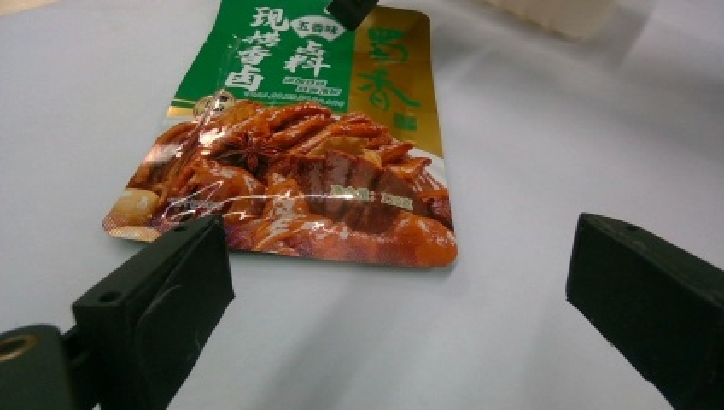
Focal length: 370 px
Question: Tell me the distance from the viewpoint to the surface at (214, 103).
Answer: 21.7 cm

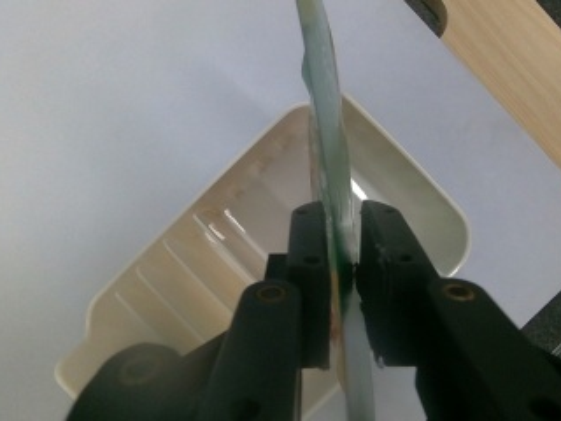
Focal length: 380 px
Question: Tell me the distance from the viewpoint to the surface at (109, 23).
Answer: 31.0 cm

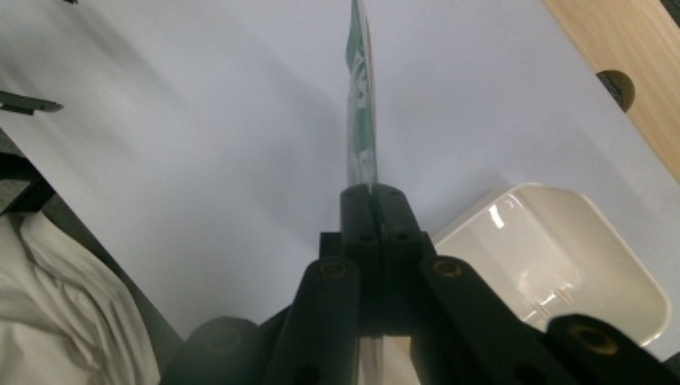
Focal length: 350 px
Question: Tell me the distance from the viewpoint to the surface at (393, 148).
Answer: 34.5 cm

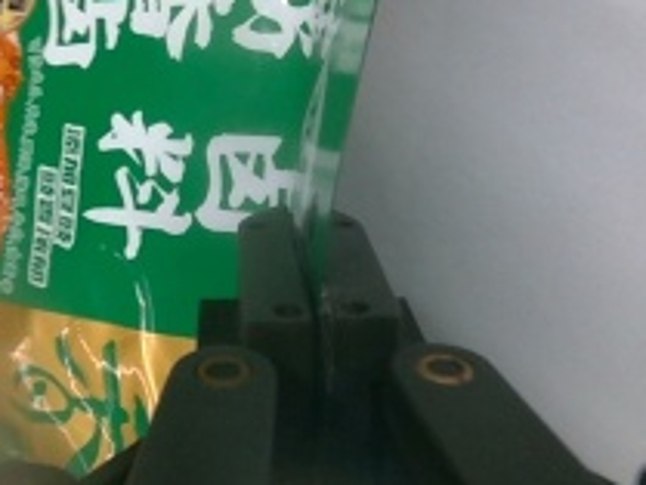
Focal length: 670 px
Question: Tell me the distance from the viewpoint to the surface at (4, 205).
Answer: 15.8 cm

